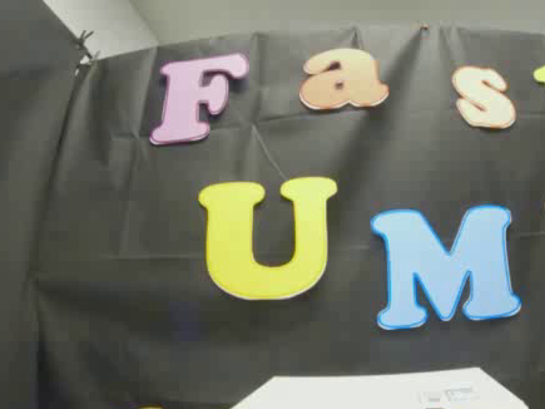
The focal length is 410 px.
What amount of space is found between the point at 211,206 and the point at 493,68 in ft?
3.323

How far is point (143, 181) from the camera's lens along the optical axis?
1.080 metres

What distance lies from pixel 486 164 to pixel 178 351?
97.8 centimetres

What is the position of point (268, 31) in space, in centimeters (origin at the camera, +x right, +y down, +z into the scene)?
(-3.2, -68.4, 128.4)

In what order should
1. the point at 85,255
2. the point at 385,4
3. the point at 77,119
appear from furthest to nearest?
the point at 385,4 > the point at 77,119 > the point at 85,255

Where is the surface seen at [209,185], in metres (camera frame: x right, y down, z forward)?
(-0.167, -0.060, 1.051)

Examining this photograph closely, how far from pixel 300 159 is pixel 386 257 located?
36.7 centimetres

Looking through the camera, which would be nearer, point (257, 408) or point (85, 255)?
point (257, 408)

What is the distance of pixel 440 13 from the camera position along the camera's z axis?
2304 millimetres

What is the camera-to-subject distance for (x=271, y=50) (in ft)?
4.067

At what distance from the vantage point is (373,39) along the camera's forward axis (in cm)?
119.3

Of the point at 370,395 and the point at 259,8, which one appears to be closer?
the point at 370,395

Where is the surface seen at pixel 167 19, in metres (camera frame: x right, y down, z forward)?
(-0.831, -1.578, 2.655)

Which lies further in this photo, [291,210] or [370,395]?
[291,210]

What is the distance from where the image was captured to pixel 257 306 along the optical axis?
917 mm

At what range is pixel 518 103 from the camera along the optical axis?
1.039m

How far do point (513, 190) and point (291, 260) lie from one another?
63.4 cm

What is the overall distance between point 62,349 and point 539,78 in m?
1.721

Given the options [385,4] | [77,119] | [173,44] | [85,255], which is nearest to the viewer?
[85,255]

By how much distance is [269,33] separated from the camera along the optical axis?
4.204 feet

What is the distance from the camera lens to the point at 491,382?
539 mm

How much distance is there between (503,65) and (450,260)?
2.604 feet

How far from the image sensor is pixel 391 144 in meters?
1.035
